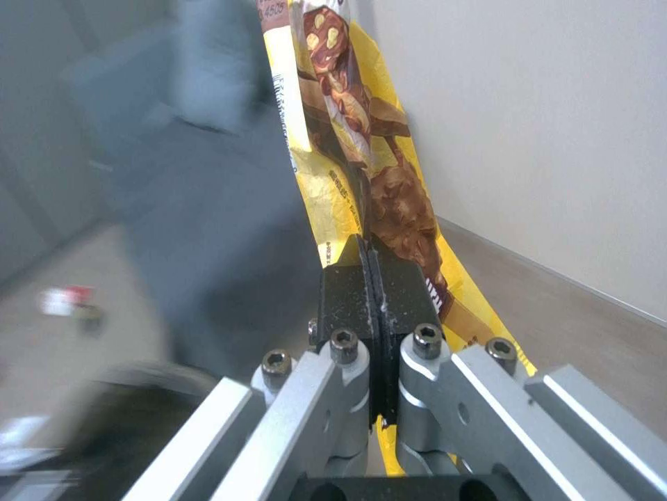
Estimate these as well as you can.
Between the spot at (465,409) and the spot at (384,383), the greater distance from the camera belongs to the spot at (384,383).
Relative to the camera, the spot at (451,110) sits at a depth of 90 centimetres.
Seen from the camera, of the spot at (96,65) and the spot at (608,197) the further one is the spot at (96,65).
